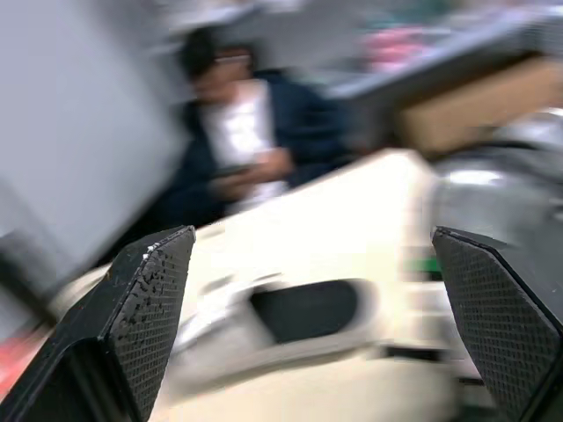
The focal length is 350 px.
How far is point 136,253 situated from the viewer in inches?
2.93

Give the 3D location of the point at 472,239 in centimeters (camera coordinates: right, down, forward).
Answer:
(4.8, 0.7, 8.5)

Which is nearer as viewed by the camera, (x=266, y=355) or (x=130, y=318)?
(x=130, y=318)

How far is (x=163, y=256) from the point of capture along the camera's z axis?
7.8 cm

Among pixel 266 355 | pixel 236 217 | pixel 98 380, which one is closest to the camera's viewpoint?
pixel 98 380

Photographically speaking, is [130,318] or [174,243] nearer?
[130,318]

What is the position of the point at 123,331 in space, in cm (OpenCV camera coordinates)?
(-2.8, 2.1, 6.0)

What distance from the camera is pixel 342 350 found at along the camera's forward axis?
345 mm

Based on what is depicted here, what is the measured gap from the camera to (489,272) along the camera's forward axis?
0.075 metres

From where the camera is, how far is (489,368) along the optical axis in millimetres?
76

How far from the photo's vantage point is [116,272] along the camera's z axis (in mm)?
70

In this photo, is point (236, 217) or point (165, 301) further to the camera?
point (236, 217)

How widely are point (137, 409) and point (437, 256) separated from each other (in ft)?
0.286

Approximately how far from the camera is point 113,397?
6.1cm

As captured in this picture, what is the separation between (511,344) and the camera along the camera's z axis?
6.8 cm

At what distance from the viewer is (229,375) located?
1.213 feet

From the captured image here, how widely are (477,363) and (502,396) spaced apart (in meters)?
0.010

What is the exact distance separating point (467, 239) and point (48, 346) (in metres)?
0.093

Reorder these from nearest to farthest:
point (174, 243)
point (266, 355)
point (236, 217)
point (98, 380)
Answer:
point (98, 380), point (174, 243), point (266, 355), point (236, 217)

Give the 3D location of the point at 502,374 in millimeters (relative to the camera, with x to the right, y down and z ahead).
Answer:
(47, 35, 72)

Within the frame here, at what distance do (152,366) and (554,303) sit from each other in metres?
0.078

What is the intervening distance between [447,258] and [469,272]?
0.012 m
